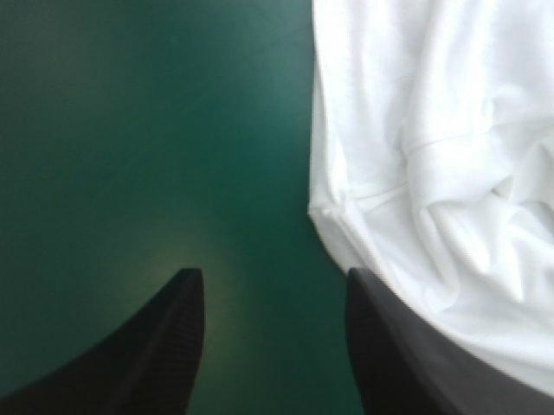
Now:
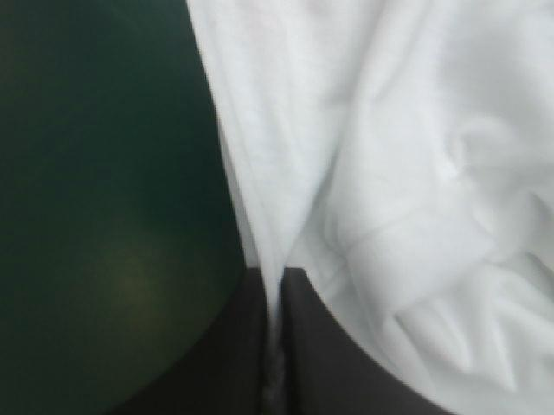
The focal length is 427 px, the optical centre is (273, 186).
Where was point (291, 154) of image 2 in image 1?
[362, 103]
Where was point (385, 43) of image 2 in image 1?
[438, 29]
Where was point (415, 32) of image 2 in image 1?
[460, 22]
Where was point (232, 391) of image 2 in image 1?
on the gripper
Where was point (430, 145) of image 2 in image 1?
[466, 103]
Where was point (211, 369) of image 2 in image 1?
on the gripper
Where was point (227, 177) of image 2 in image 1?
[314, 119]
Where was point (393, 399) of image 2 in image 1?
on the gripper
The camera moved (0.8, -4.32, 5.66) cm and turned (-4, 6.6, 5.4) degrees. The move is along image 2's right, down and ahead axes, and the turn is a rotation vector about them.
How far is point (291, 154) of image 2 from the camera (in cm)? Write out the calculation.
Same point in image 1: (362, 103)
Lens distortion: small
Corrected for the turn = (362, 103) rotated by (4, -6.6, -5.4) degrees = (303, 67)
Disparity in y = 67 - 154 = -87 px
Pixels from centre = 67 - 186 = -119 px
Depth = (focal length * move down - pixels from centre * move ahead) / disparity = (427 * (-4.32) - (-119) * 5.66) / (-87) = (-1844.64 - (-673.54)) / (-87) = -1171.1 / (-87) = 13.5 cm
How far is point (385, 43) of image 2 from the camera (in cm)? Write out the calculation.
Same point in image 1: (438, 29)
Lens distortion: small
Corrected for the turn = (438, 29) rotated by (4, -6.6, -5.4) degrees = (371, -12)
Disparity in y = -12 - 43 = -55 px
Pixels from centre = -12 - 186 = -198 px
Depth = (focal length * move down - pixels from centre * move ahead) / disparity = (427 * (-4.32) - (-198) * 5.66) / (-55) = (-1844.64 - (-1120.68)) / (-55) = -723.96 / (-55) = 13.2 cm
